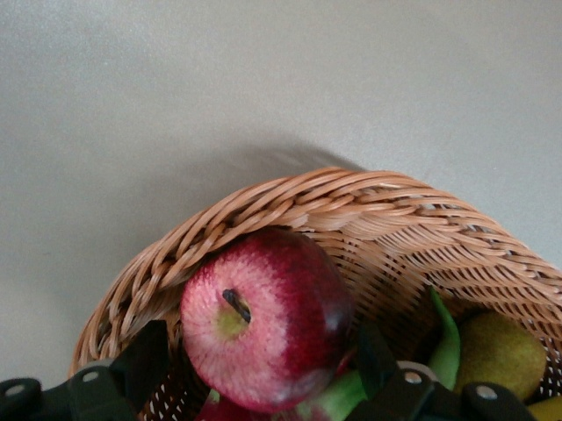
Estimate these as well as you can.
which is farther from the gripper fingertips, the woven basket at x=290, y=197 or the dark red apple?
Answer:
woven basket
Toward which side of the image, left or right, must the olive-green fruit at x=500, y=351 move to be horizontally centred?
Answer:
left
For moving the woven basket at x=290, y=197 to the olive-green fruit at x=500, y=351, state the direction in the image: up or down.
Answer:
down
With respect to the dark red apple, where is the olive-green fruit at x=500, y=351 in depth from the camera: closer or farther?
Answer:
farther
